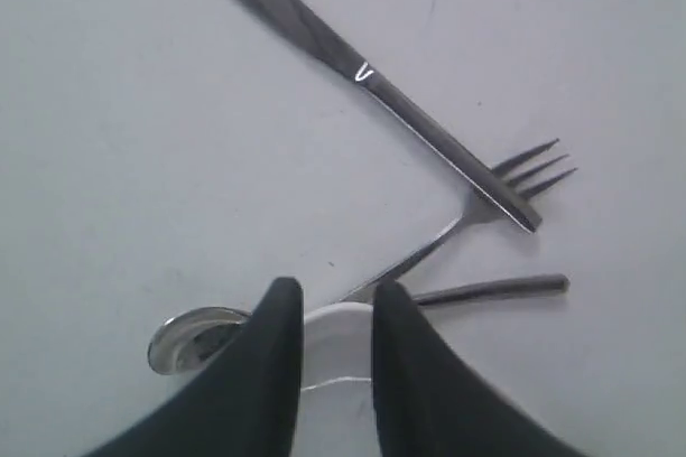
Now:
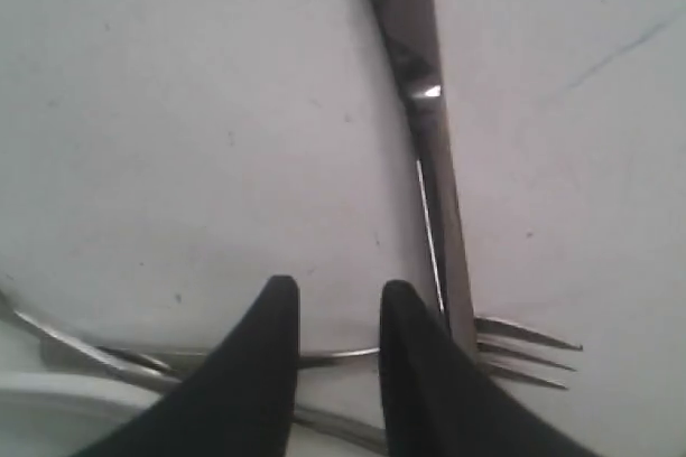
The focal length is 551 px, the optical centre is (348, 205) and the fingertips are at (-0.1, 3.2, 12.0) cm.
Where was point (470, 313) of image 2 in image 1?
[484, 170]
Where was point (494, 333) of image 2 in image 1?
[510, 169]
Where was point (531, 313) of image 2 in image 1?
[519, 137]
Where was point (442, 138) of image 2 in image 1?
[391, 88]
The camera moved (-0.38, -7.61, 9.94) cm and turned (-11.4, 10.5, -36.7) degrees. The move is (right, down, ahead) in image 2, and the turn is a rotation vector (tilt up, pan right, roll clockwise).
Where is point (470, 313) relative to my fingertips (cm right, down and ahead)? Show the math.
Same point in image 1: (484, 170)
Lens distortion: small
Without the rotation = (484, 170) rotated by (11.4, -10.5, 36.7) degrees = (416, 124)
Disparity in y = 124 - 313 = -189 px
Pixels from centre = 124 - 205 = -81 px
Depth = (focal length * move down - pixels from centre * move ahead) / disparity = (551 * (-7.61) - (-81) * 9.94) / (-189) = (-4193.11 - (-805.14)) / (-189) = -3387.97 / (-189) = 17.9 cm
Right of the camera = (x - centre x) * depth / focal length = (470 - 348) * 17.9 / 551 = 4.0 cm
Down from the camera = (y - centre y) * depth / focal length = (313 - 205) * 17.9 / 551 = 3.5 cm
From the fingertips = (right, down, depth) - fingertips = (4.0, 3.5, 17.9) - (-0.1, 3.2, 12.0) = (4.1, 0.3, 5.9) cm
If I closed now, would that point be between the fingertips? no
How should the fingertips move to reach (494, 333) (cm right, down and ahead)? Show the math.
Same point in image 1: (510, 169)
Lens distortion: small
Without the rotation = (510, 169) rotated by (11.4, -10.5, 36.7) degrees = (436, 139)
Disparity in y = 139 - 333 = -194 px
Pixels from centre = 139 - 205 = -66 px
Depth = (focal length * move down - pixels from centre * move ahead) / disparity = (551 * (-7.61) - (-66) * 9.94) / (-194) = (-4193.11 - (-656.04)) / (-194) = -3537.07 / (-194) = 18.2 cm
Right of the camera = (x - centre x) * depth / focal length = (494 - 348) * 18.2 / 551 = 4.8 cm
Down from the camera = (y - centre y) * depth / focal length = (333 - 205) * 18.2 / 551 = 4.2 cm
From the fingertips = (right, down, depth) - fingertips = (4.8, 4.2, 18.2) - (-0.1, 3.2, 12.0) = (4.9, 1.0, 6.2) cm
If I closed now, would that point be between the fingertips? no
